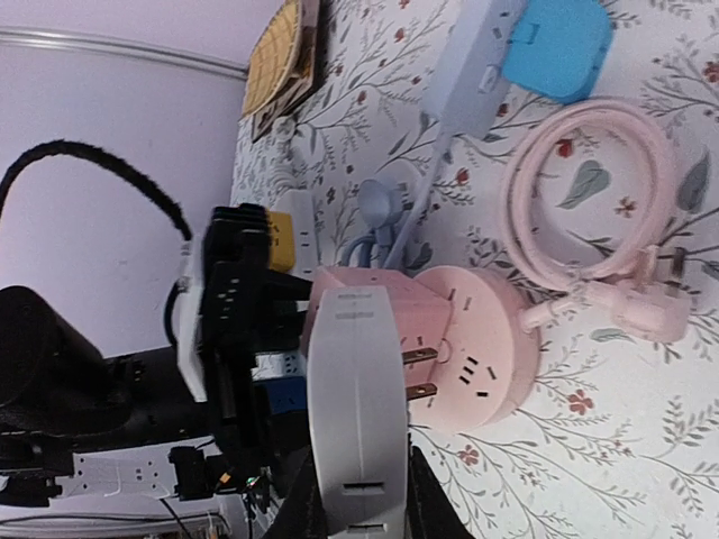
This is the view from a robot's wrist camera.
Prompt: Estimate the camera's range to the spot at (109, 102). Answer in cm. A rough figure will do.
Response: 61 cm

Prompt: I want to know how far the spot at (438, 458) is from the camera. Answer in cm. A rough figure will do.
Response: 25 cm

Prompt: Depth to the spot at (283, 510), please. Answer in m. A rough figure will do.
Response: 0.06 m

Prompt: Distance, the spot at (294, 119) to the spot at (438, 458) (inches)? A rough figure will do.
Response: 17 in

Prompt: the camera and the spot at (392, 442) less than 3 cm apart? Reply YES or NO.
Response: NO

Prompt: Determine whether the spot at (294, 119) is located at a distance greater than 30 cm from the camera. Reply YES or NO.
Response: YES

